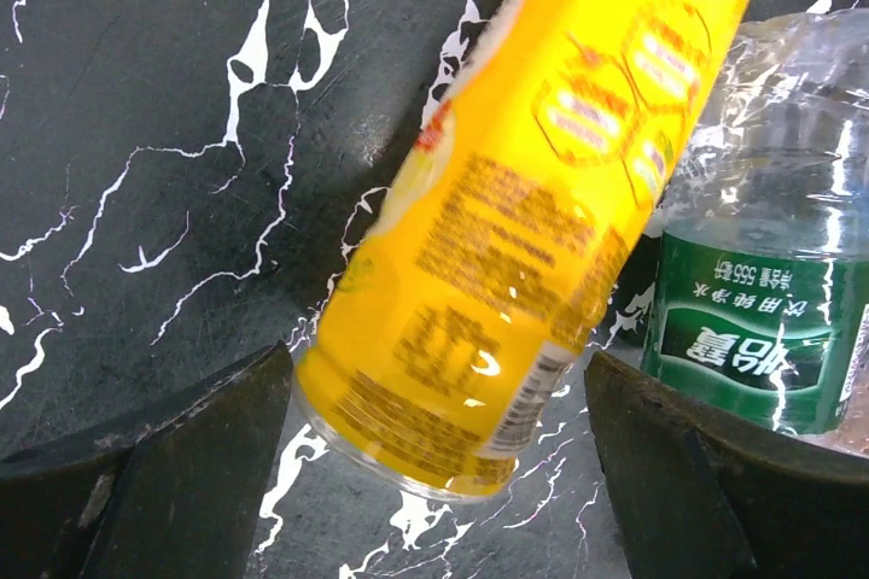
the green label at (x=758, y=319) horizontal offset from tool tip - Right: 8.9cm
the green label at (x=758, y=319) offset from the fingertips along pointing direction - 0.6cm
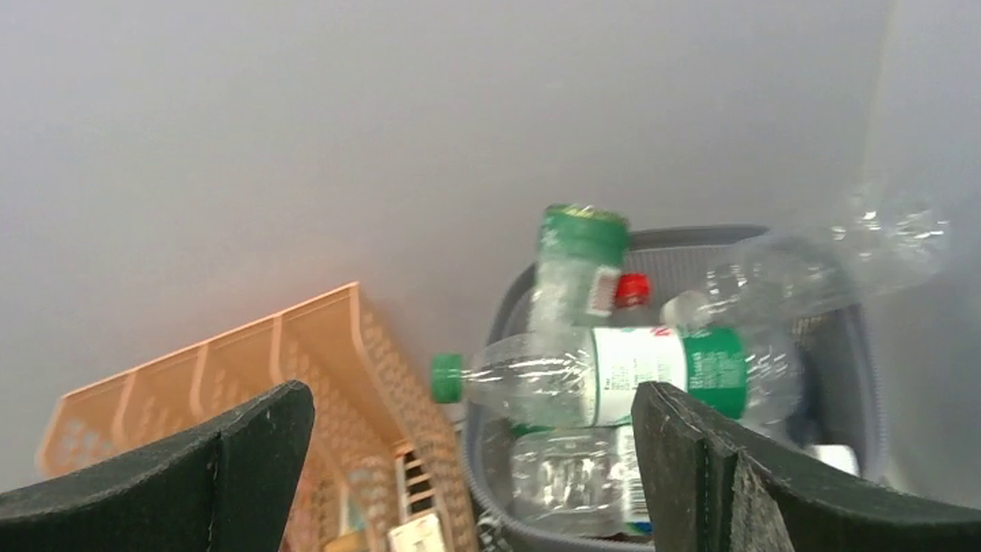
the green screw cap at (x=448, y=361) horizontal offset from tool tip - Left: 2.7cm
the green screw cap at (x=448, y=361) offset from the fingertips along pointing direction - 16.5cm
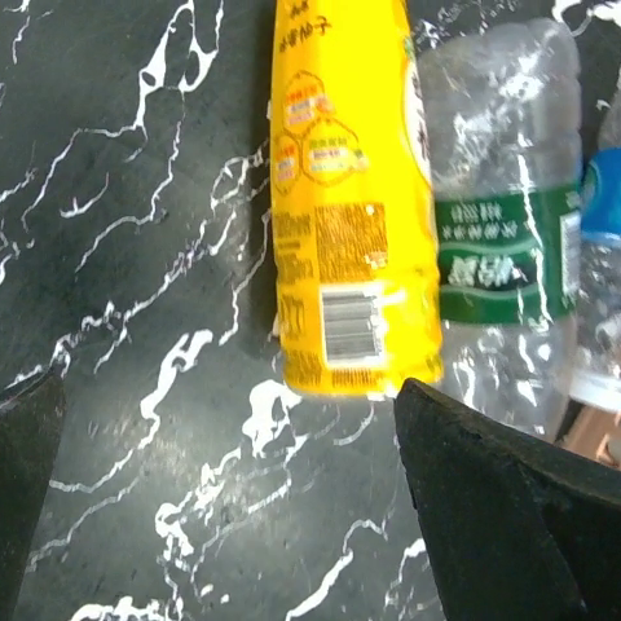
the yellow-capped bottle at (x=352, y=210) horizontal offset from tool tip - Right: 4.4cm
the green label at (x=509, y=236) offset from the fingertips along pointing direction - 8.6cm
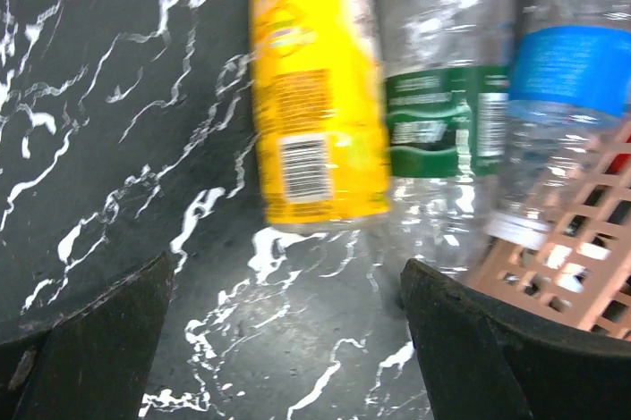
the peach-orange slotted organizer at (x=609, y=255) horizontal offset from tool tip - Right: 16.2cm
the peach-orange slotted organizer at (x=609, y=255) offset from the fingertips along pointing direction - 2.8cm
